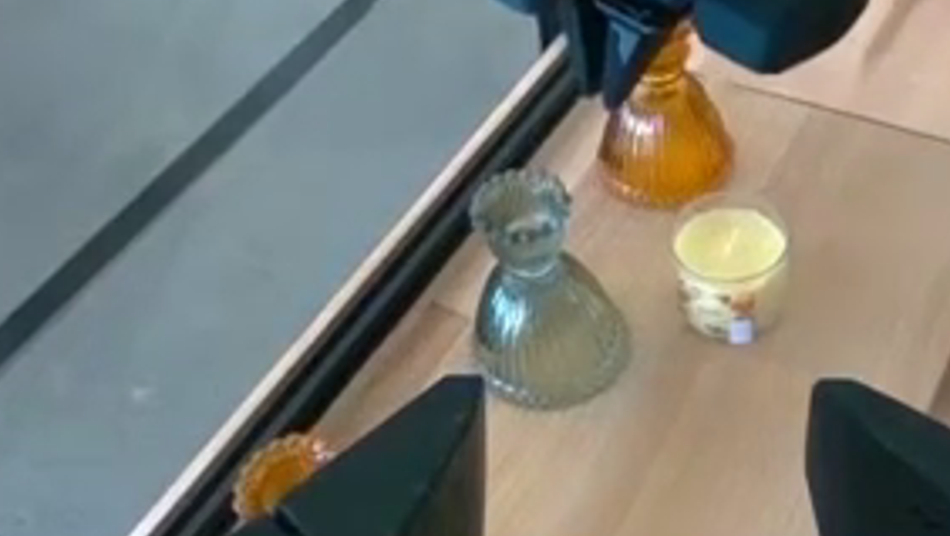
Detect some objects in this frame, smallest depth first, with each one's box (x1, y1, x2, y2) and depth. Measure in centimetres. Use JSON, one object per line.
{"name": "clear glass vase", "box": [472, 169, 630, 411], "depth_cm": 45.4}
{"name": "yellow candle jar", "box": [674, 192, 788, 344], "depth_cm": 46.2}

